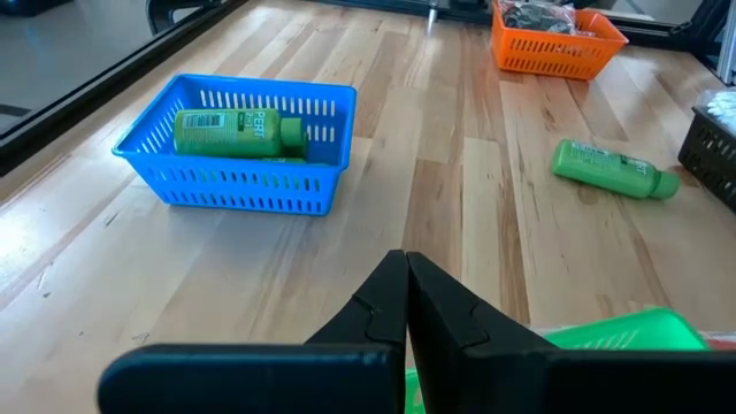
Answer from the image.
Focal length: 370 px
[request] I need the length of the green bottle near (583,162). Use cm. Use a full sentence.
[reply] Measured along its longest side, the green bottle near (583,162) is about 10.5 centimeters.
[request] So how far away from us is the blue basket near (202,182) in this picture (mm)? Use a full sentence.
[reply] The z-distance from the camera to the blue basket near (202,182) is 262 millimeters.
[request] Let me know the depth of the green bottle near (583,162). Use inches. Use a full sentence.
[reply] Measured from the camera, the green bottle near (583,162) is 12.9 inches away.
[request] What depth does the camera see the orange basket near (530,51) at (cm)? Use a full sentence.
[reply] The distance from the camera to the orange basket near (530,51) is 46.9 centimeters.
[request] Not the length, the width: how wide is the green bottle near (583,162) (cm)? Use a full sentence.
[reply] The width of the green bottle near (583,162) is 3.1 centimeters.
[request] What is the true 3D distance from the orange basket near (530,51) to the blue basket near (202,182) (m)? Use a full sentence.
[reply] As the crow flies, the orange basket near (530,51) to the blue basket near (202,182) is 0.424 meters.
